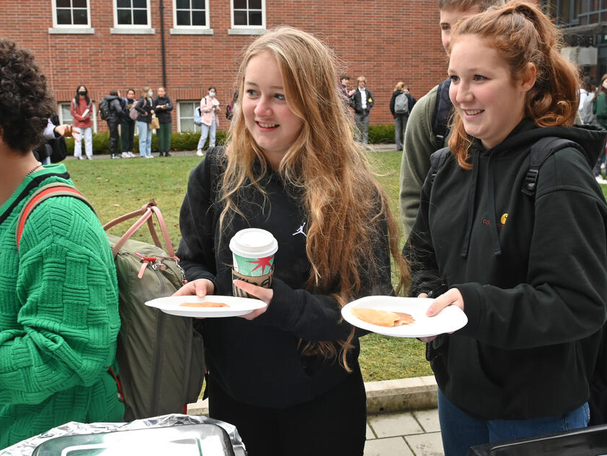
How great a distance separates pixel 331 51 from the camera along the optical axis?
7.29 ft

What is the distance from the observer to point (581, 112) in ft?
43.3

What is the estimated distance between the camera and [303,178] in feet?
7.03

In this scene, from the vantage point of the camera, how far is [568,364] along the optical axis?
1775mm

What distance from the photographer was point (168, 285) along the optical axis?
2.04m

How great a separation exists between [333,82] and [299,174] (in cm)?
31

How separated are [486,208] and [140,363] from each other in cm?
108

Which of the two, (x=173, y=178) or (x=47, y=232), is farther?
(x=173, y=178)

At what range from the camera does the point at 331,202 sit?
6.87 ft

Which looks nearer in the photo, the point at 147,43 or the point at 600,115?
the point at 600,115

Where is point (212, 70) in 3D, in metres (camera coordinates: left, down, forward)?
(2.94, -5.16, 23.12)

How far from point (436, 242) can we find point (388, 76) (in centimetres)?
2275

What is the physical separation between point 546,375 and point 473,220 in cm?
46

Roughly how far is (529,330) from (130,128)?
18.7 metres

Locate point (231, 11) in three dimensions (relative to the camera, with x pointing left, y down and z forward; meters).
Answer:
(2.32, -7.04, 23.03)

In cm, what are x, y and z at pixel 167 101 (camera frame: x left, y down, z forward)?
(368, -344, 1927)

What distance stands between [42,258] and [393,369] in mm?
3156

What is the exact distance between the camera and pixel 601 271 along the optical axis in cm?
163

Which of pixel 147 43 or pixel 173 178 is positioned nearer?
pixel 173 178

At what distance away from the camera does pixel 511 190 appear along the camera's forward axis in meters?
1.77

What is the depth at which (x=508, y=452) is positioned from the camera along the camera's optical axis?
58.0 inches

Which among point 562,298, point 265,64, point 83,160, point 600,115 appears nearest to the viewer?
point 562,298

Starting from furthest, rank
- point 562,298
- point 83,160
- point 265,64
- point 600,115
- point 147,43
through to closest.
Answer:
1. point 147,43
2. point 83,160
3. point 600,115
4. point 265,64
5. point 562,298
